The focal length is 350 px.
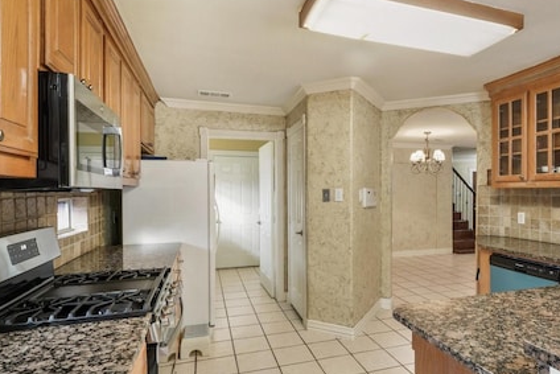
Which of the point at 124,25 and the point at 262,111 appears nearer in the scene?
the point at 124,25

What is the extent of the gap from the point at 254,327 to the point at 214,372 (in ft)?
2.76

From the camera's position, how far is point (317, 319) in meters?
3.22

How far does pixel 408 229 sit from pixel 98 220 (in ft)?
18.4

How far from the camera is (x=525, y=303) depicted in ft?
3.56

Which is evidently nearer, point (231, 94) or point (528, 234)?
point (528, 234)

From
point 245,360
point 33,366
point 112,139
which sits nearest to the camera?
point 33,366

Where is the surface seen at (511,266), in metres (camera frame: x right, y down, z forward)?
(1.77, 0.60, 2.47)

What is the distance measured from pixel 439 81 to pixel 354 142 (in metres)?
0.91

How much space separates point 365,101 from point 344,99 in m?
0.35

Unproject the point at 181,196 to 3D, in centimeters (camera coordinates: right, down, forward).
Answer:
(-80, 8, 309)

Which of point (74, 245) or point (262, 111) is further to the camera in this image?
point (262, 111)

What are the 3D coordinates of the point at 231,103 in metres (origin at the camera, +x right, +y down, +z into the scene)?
(-0.49, -0.89, 3.96)

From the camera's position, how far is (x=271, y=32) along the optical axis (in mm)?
2209

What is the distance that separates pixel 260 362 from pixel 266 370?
0.13 metres

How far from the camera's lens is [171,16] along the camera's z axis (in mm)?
2095

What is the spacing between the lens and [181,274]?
2948 millimetres

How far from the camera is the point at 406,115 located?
12.2 feet

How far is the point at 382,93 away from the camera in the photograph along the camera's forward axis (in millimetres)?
3440

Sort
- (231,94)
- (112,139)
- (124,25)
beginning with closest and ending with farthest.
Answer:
(112,139) → (124,25) → (231,94)

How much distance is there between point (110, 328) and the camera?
1230 mm

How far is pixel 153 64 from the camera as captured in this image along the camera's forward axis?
2873mm

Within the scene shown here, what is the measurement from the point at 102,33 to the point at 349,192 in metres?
2.04
